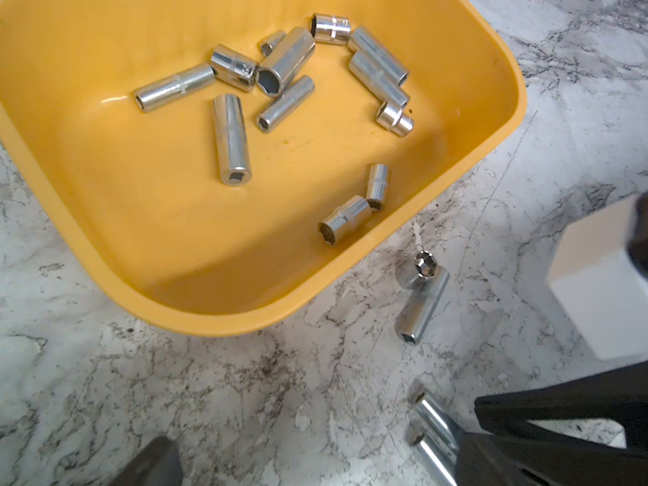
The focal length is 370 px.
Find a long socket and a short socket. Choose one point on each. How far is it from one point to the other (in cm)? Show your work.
Long socket: at (232, 147), depth ~ 19.3 cm
Short socket: at (232, 66), depth ~ 21.1 cm
Offset in the image plane ~ 4.7 cm
Depth offset = 21.1 - 19.3 = 1.8 cm
Total distance = sqrt(offset in the image plane**2 + depth offset**2) = sqrt(4.7**2 + 1.8**2) = 5.0 cm
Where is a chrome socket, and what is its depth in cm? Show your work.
Location: (184, 82)
Edges: (136, 103), (213, 71)
Size in the image = sqrt((213 - 136)**2 + (103 - 71)**2) = 83 px
True size ~ 4.5 cm
Depth = focal length * true size / size in the image = 370 * 4.5 / 83 = 20.1 cm
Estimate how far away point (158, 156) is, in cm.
19.2
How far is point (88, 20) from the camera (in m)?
0.162
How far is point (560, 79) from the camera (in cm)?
33.1
